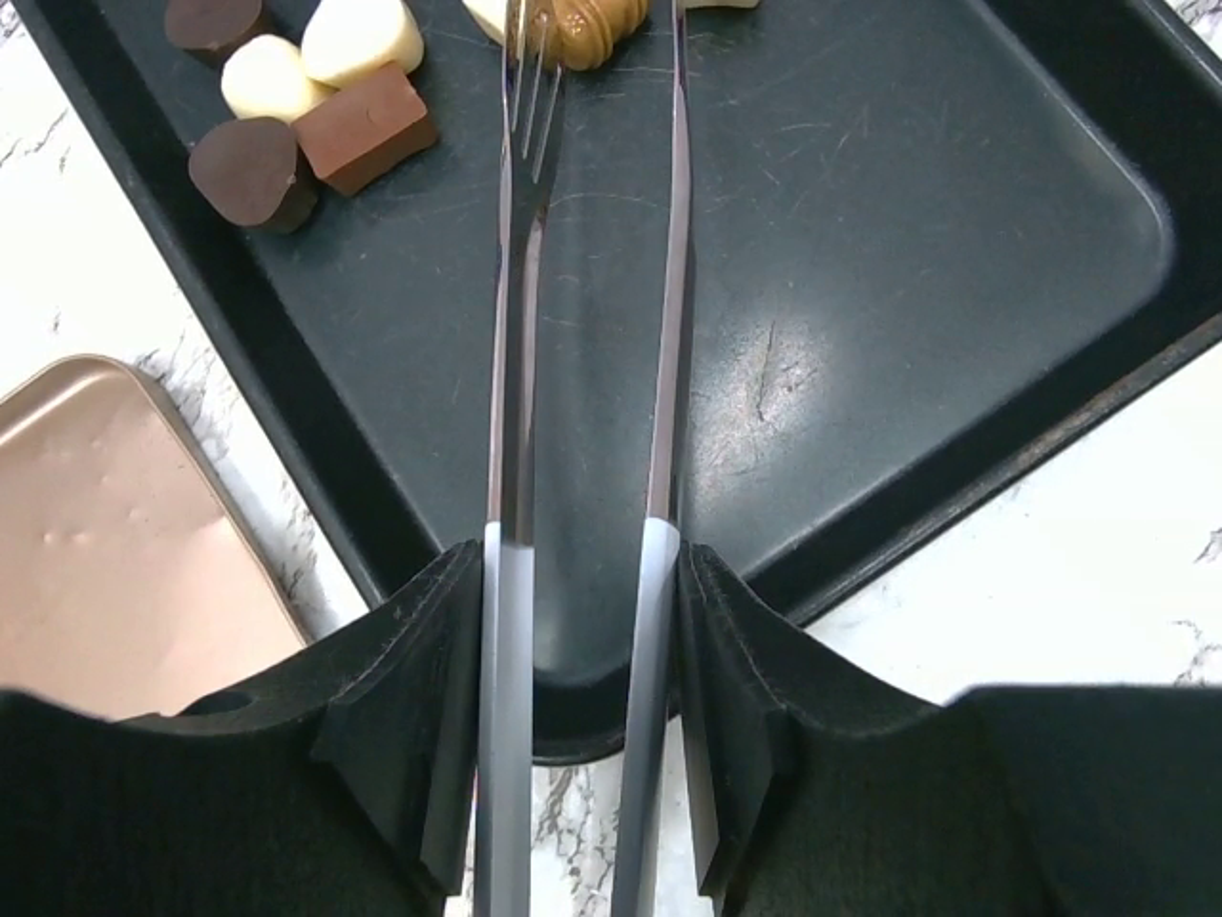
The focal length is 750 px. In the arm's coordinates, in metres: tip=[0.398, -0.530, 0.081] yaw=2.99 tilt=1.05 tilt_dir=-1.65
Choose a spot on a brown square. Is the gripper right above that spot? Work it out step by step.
Brown square: pixel (371, 125)
Where the gripper would land: (615, 572)
Gap right in the picture ≈ -0.067 m
Gap up in the picture ≈ 0.124 m
Picture right, in the arm's axes = (cos(yaw), sin(yaw)) = (cos(2.99), sin(2.99)) = (-0.989, 0.151)
Picture up, in the arm's axes = (-sin(yaw), cos(yaw)) = (-0.151, -0.989)
Move = gap right × picture right + gap up × picture up = -0.067 × (-0.989, 0.151) + 0.124 × (-0.151, -0.989) = (0.048, -0.133) m
Goal = tip + move = (0.398, -0.530) + (0.048, -0.133) = (0.446, -0.663) m
Length of the move = √(0.048² + (-0.133)²) = 0.141 m
Lined up (within 0.02 m)? 0.141 ≥ 0.02, so no
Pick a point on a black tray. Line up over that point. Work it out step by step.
Black tray: pixel (961, 195)
Where the gripper would land: (615, 572)
Gap right in the picture ≈ 0.095 m
Gap up in the picture ≈ 0.099 m
Picture right, in the arm's axes = (cos(yaw), sin(yaw)) = (cos(2.99), sin(2.99)) = (-0.989, 0.151)
Picture up, in the arm's axes = (-sin(yaw), cos(yaw)) = (-0.151, -0.989)
Move = gap right × picture right + gap up × picture up = 0.095 × (-0.989, 0.151) + 0.099 × (-0.151, -0.989) = (-0.109, -0.084) m
Goal = tip + move = (0.398, -0.530) + (-0.109, -0.084) = (0.289, -0.614) m
Length of the move = √((-0.109)² + (-0.084)²) = 0.138 m
Lined up before moving (within 0.02 m)? 0.138 ≥ 0.02, so no
